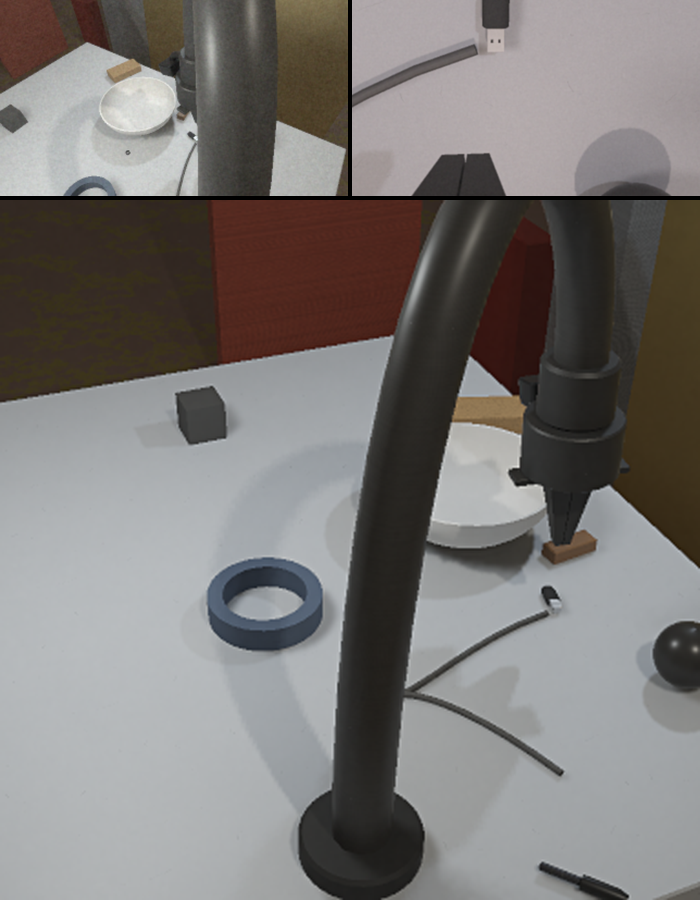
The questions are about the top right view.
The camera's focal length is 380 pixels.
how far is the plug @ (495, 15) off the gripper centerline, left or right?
0.9 cm to the right
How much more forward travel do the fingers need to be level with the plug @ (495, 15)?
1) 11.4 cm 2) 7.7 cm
2
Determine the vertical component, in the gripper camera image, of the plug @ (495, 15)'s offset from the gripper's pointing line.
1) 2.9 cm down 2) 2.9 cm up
2
